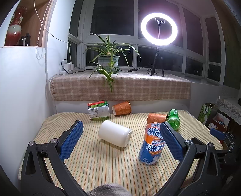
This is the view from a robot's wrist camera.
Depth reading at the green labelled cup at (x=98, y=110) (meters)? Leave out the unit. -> 0.403
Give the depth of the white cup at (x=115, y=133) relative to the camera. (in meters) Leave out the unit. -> 0.269
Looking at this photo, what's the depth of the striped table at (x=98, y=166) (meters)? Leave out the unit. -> 0.205
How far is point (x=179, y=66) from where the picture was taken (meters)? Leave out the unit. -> 1.294
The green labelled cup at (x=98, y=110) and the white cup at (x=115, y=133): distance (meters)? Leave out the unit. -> 0.164
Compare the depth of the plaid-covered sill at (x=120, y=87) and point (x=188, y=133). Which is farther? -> plaid-covered sill at (x=120, y=87)
